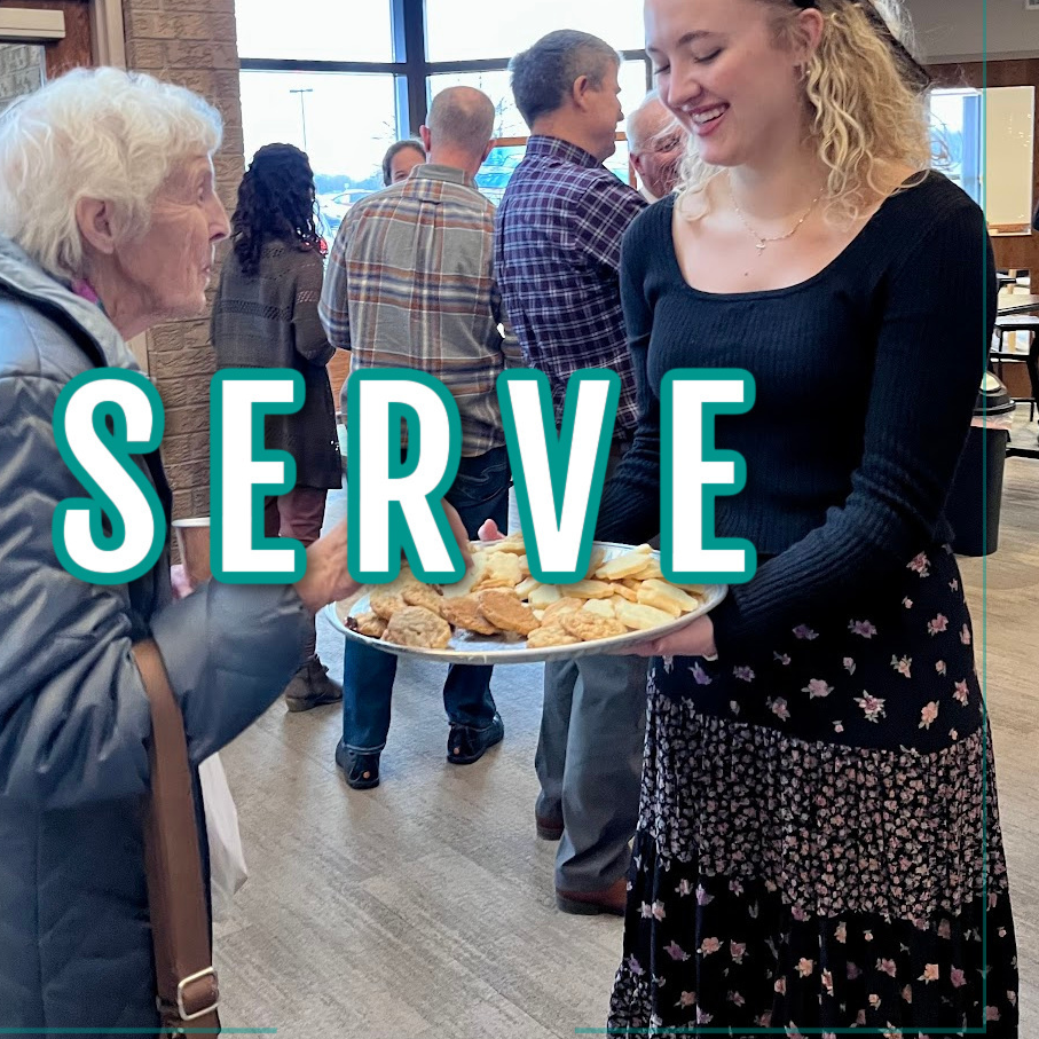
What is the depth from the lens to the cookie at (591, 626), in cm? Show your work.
Edge pixels: (564, 627), (618, 621)
True size parallel to the image plane ≈ 5.7 cm
Apparent size = sqrt((618 - 564)^2 + (627 - 621)^2) = 54 px
Focal length ≈ 1310 px
Depth = focal length * true size / apparent size = 1310 * 5.7 / 54 = 138.3 cm
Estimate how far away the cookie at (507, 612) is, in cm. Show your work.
Edge pixels: (484, 589), (527, 635)
True size parallel to the image plane ≈ 6.9 cm
Apparent size = sqrt((527 - 484)^2 + (635 - 589)^2) = 63 px
Depth = focal length * true size / apparent size = 1310 * 6.9 / 63 = 143.5 cm
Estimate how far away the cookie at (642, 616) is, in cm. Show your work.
Edge pixels: (614, 608), (673, 622)
True size parallel to the image plane ≈ 6.4 cm
Apparent size = sqrt((673 - 614)^2 + (622 - 608)^2) = 61 px
Depth = focal length * true size / apparent size = 1310 * 6.4 / 61 = 137.4 cm
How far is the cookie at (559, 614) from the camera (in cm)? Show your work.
Edge pixels: (541, 624), (582, 601)
True size parallel to the image plane ≈ 5.1 cm
Apparent size = sqrt((582 - 541)^2 + (624 - 601)^2) = 47 px
Depth = focal length * true size / apparent size = 1310 * 5.1 / 47 = 142.1 cm
